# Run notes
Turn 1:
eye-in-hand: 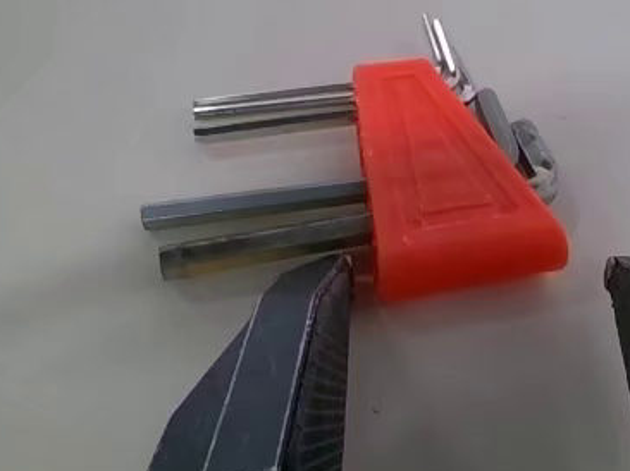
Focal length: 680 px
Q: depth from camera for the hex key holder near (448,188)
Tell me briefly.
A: Somewhere near 4.3 inches.
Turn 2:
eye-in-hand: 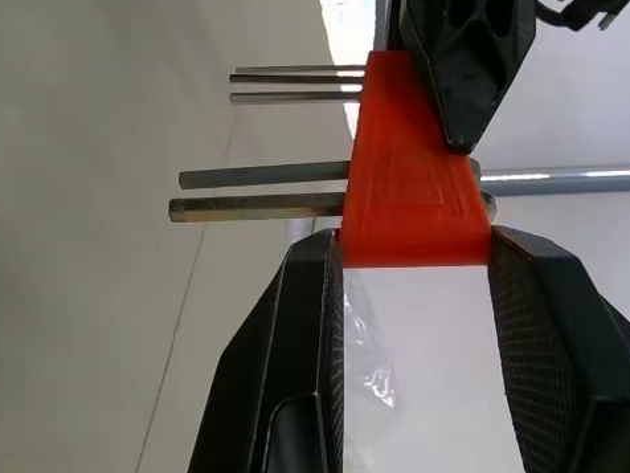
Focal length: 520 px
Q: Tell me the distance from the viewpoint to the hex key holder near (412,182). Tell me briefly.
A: Depth: 4.1 inches.
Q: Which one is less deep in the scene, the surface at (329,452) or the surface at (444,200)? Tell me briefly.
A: Should be the surface at (329,452).
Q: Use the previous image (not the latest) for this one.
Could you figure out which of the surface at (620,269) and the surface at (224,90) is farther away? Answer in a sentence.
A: My answer is the surface at (224,90).
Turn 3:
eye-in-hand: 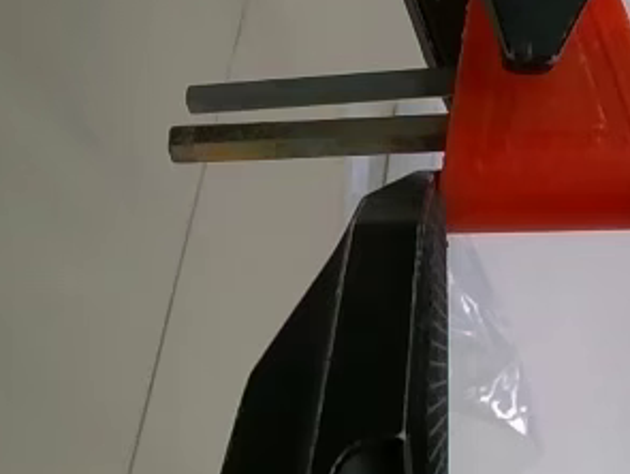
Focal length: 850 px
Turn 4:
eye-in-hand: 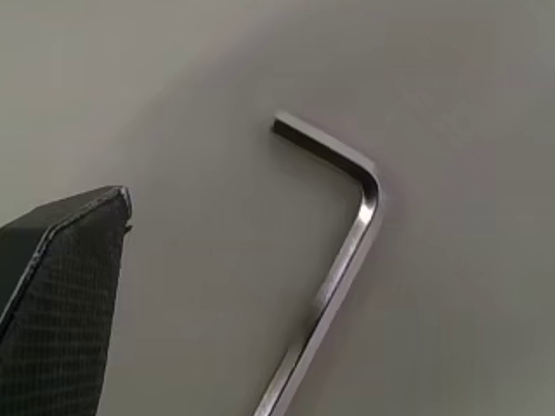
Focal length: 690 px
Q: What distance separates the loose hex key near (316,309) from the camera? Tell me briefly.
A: 5.4 inches.
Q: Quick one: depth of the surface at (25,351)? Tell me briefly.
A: Approximately 2.6 inches.
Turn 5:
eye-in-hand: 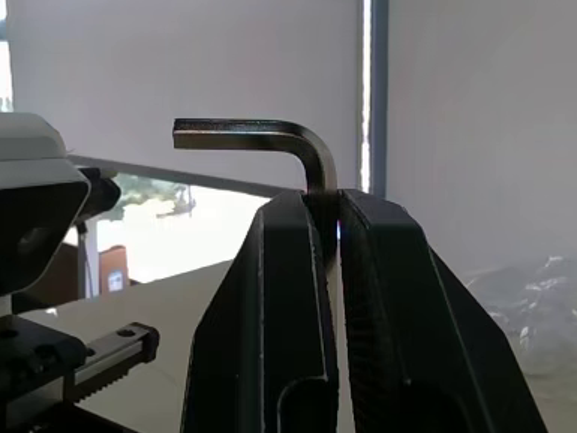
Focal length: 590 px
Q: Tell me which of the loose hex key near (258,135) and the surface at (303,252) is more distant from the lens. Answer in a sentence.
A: My answer is the loose hex key near (258,135).
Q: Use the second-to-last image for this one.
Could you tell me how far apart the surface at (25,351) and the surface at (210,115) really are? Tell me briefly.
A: Straight line: 3.4 inches.
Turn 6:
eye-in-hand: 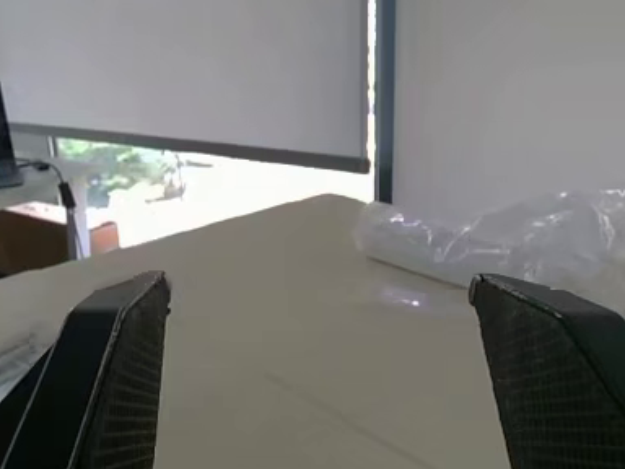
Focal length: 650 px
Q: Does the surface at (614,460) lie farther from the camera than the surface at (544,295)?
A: no
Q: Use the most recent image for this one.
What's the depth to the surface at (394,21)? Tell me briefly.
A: Around 37.9 inches.
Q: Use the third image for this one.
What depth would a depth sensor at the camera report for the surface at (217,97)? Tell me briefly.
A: Depth: 4.6 inches.
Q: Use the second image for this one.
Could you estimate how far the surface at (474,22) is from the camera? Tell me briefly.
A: Roughly 3.9 inches.
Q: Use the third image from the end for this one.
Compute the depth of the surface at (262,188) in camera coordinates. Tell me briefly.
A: Roughly 5.6 inches.
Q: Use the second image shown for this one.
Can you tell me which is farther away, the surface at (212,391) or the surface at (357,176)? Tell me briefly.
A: The surface at (357,176).
